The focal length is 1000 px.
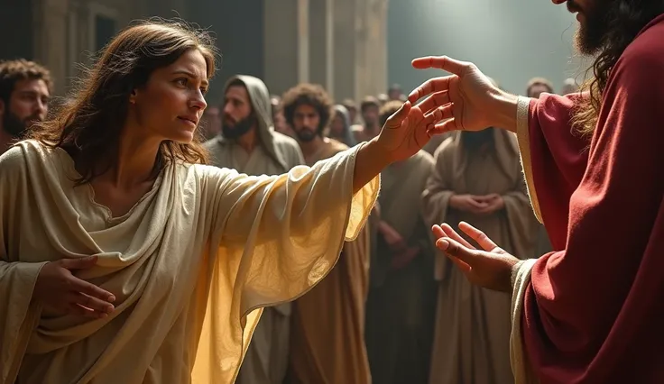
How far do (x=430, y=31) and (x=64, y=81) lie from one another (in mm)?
8148

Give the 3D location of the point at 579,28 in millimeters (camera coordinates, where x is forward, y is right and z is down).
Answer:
(3023, 746, -493)

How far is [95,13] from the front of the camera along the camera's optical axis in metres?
12.6

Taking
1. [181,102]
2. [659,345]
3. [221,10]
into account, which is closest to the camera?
[659,345]

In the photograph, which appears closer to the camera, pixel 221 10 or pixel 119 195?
pixel 119 195

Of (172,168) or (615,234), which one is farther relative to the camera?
(172,168)

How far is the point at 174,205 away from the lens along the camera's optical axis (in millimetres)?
3352

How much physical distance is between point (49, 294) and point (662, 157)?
6.08 feet

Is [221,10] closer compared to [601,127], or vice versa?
[601,127]

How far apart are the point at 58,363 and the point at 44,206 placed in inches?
19.9

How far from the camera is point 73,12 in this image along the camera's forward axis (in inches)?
474

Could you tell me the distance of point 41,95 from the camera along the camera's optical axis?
20.5 feet

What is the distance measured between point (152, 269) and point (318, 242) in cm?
55

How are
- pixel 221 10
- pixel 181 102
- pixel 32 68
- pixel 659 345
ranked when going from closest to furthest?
1. pixel 659 345
2. pixel 181 102
3. pixel 32 68
4. pixel 221 10

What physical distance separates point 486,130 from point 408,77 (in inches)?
799

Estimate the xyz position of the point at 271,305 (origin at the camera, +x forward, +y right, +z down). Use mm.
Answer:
(3389, -206, 382)

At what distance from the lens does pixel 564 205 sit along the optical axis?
315 cm

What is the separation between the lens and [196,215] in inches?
132

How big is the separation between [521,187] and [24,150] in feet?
15.2

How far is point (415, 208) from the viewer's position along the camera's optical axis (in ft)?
27.2

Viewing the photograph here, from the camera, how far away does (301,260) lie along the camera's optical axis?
3379 millimetres

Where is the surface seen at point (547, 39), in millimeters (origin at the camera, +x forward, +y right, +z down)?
(19266, 4128, -2934)

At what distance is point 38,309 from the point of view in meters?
3.19
